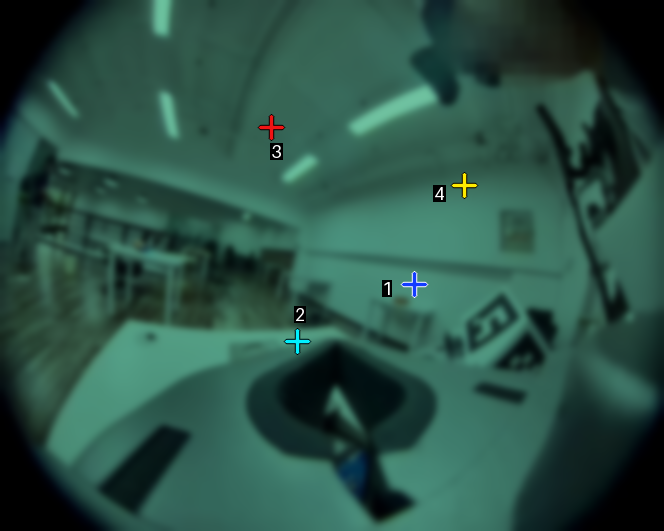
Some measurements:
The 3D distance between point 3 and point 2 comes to 11.4 ft.
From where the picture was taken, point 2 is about 1.7 ft away.
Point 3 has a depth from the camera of 7.5 ft.
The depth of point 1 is 7.6 ft.
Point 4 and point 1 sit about 5.6 ft from each other.
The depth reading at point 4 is 5.9 ft.
